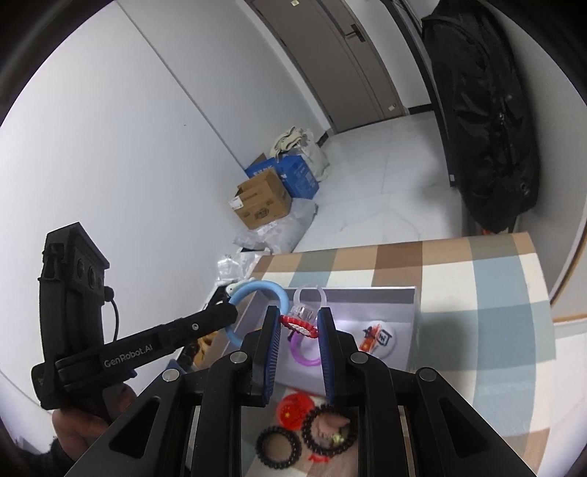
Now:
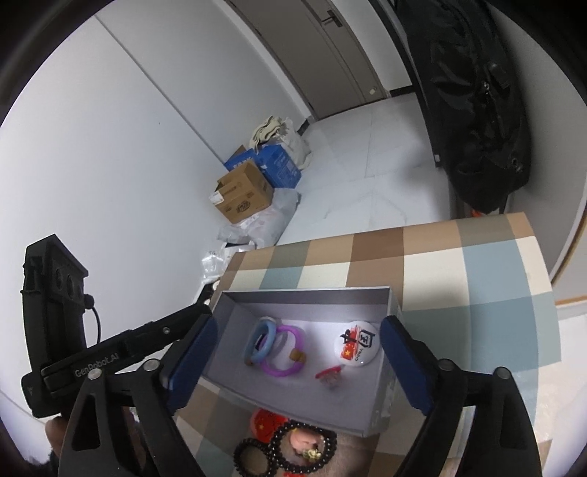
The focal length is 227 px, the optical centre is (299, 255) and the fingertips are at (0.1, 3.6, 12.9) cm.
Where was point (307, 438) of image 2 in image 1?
[332, 423]
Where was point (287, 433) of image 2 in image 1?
[315, 417]
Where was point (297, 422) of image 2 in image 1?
[325, 408]
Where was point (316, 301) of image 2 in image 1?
[346, 300]
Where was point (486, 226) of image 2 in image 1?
[494, 243]
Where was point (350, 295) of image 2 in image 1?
[379, 295]
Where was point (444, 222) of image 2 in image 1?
[458, 238]
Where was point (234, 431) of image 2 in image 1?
[257, 421]
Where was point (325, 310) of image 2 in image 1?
[352, 309]
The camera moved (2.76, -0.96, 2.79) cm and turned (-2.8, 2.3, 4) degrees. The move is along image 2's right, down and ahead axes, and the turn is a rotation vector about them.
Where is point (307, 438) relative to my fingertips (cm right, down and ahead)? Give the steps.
In image 1: (332, 423)
Lens distortion: too large to triangulate
Depth by eye ~ 13.0 cm
Right of the camera ~ 0.6 cm
Down from the camera ~ 13.8 cm
From the fingertips = (right, down, depth) - fingertips = (0.6, 13.8, 13.0) - (0.1, 3.6, 12.9) = (0.5, 10.2, 0.1) cm
Would the fingertips close on that exact spot? no
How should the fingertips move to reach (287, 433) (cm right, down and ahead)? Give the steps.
In image 1: (315, 417)
Lens distortion: too large to triangulate
Depth by eye ~ 13.5 cm
Right of the camera ~ -1.0 cm
Down from the camera ~ 13.7 cm
From the fingertips = (right, down, depth) - fingertips = (-1.0, 13.7, 13.5) - (0.1, 3.6, 12.9) = (-1.1, 10.1, 0.6) cm
Would the fingertips close on that exact spot? no
